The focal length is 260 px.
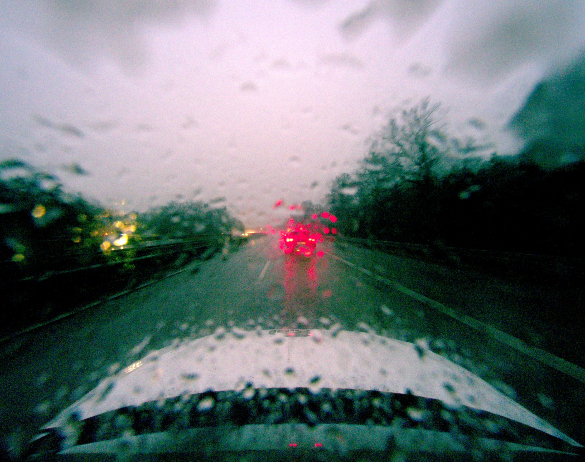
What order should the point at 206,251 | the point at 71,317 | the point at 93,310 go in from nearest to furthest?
the point at 71,317, the point at 93,310, the point at 206,251

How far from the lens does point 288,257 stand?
1373 cm

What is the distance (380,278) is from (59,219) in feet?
151

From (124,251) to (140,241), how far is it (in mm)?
1206

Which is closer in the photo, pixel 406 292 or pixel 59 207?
pixel 406 292

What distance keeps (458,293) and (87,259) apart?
10.3m

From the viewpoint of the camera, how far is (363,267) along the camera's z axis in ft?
34.6

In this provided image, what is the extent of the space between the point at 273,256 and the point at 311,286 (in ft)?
22.8

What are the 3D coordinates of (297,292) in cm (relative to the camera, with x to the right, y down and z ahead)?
(14, 151, 642)

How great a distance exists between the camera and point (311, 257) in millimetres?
13738

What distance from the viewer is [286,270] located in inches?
539

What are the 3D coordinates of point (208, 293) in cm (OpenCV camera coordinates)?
(-210, 157, 641)

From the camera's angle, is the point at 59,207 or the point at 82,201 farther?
the point at 82,201

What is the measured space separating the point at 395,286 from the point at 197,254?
12218mm

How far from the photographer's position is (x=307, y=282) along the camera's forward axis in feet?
25.0

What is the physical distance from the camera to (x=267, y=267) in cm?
1123

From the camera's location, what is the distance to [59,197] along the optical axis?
3530 cm

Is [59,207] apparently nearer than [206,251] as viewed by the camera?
No

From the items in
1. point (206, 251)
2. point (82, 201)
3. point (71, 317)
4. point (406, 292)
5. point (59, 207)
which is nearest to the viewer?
point (71, 317)

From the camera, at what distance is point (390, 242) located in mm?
27799

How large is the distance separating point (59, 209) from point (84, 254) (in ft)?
123

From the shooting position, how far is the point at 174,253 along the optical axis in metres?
15.6

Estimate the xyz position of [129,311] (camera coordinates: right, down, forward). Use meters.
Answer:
(-3.31, 1.60, 5.11)
